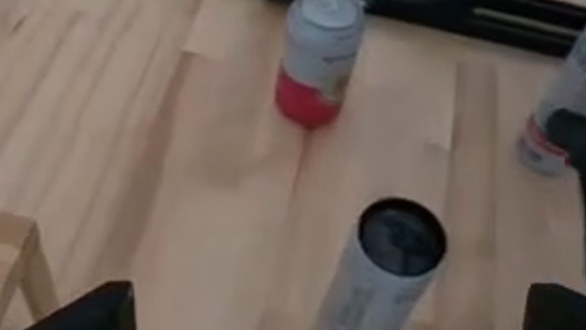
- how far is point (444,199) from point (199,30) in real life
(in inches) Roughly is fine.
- Around 12 in
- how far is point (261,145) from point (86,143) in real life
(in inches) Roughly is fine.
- Around 6 in
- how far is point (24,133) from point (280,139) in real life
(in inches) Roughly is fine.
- Around 9 in
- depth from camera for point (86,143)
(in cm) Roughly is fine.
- Around 61 cm
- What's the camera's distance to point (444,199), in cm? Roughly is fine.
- Around 64 cm
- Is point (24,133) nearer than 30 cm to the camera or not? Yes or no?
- No
